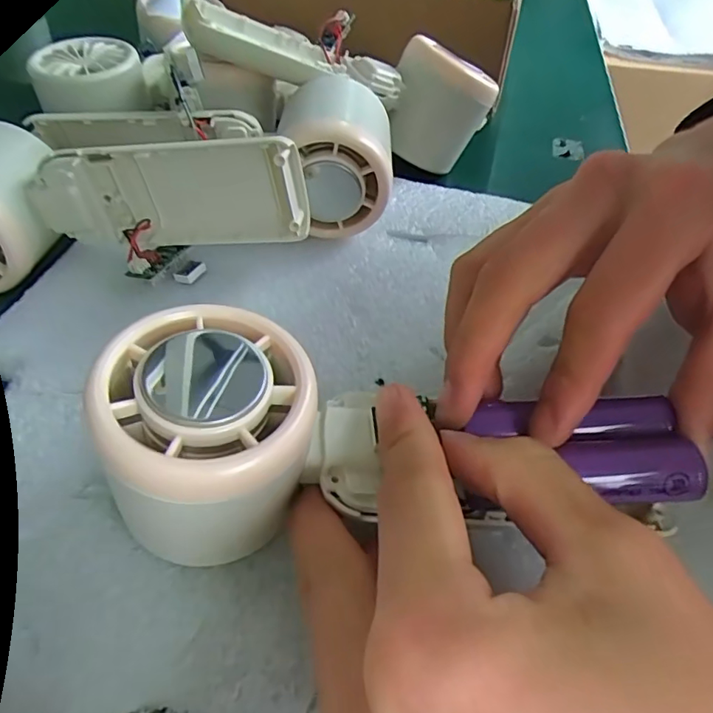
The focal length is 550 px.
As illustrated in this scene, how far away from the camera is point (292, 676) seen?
0.140 meters

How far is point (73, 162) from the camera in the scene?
21.3 centimetres

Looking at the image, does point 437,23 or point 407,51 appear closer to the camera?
point 407,51

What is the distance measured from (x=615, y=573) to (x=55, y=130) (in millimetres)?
278

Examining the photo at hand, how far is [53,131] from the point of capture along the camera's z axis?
249 mm

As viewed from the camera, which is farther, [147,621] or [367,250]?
[367,250]

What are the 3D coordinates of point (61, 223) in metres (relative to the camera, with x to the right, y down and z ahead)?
(-0.123, -0.055, 0.227)

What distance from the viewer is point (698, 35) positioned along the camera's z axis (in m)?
0.967

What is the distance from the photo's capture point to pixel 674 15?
954 mm

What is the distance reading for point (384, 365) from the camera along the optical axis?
0.214 m

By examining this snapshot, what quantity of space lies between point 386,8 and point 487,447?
325mm

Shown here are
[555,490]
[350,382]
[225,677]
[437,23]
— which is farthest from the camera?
[437,23]

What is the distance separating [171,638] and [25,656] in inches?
1.40

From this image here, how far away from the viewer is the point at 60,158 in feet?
0.701

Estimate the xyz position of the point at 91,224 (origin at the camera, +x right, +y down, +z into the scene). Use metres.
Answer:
(-0.110, -0.055, 0.227)

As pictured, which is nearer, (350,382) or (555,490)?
(555,490)

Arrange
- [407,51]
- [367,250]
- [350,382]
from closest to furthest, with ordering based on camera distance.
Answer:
1. [350,382]
2. [367,250]
3. [407,51]

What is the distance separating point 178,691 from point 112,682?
0.055ft

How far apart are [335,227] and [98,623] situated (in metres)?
0.184

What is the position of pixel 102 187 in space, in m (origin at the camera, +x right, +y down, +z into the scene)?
(-0.105, -0.070, 0.225)

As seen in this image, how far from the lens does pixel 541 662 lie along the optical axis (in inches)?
3.34

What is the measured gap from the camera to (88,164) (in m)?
0.217

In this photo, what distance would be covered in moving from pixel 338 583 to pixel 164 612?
0.057 metres
